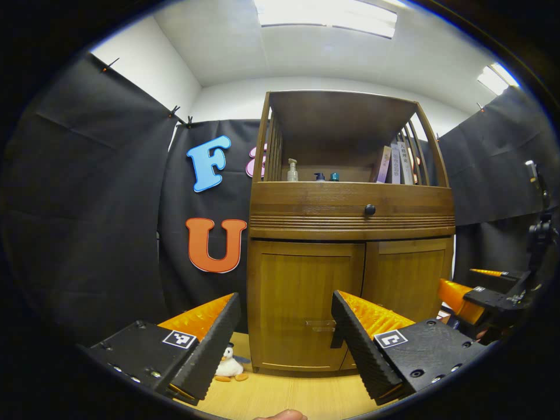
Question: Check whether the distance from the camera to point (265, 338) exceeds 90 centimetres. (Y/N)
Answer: N

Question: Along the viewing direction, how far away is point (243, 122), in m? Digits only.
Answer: 1.032

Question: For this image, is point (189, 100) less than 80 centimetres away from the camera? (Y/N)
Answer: N

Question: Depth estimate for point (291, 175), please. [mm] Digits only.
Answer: 768

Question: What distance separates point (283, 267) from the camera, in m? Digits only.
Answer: 0.399

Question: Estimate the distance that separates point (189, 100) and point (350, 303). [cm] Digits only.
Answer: 233.9

